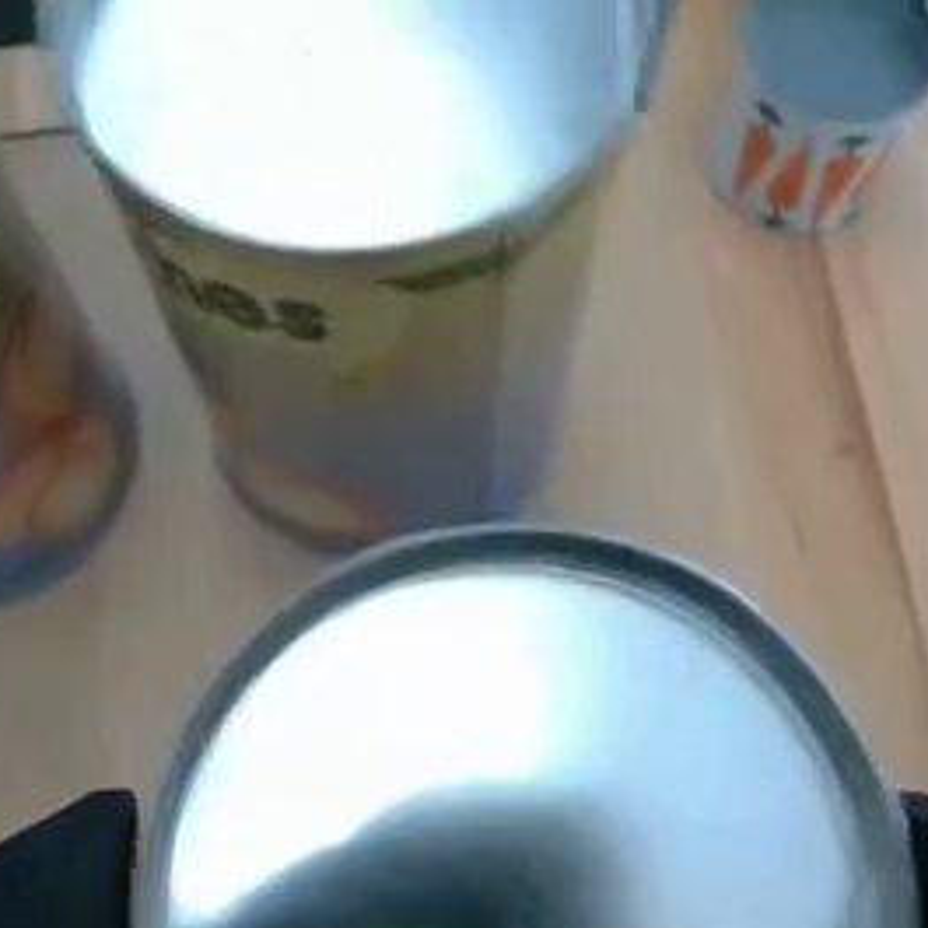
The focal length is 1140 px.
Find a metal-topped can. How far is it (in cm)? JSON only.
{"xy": [513, 873], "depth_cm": 9.6}
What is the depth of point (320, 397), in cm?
15.0
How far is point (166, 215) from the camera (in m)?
0.122
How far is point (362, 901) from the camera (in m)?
0.096
